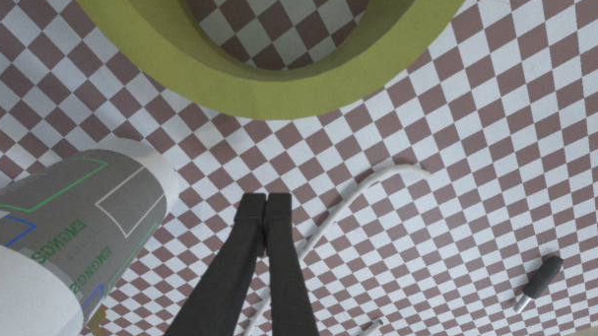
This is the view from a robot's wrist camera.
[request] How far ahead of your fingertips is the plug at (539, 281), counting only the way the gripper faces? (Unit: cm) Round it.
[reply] 3 cm forward.
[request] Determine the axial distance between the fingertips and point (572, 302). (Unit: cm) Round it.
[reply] It's 4 cm.
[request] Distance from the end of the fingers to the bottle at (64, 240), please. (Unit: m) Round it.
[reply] I estimate 0.06 m.
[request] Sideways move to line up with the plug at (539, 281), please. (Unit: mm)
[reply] My estimate is 171 mm to the right.
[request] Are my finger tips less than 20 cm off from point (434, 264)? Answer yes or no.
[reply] yes
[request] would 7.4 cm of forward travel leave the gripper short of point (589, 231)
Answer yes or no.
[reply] no
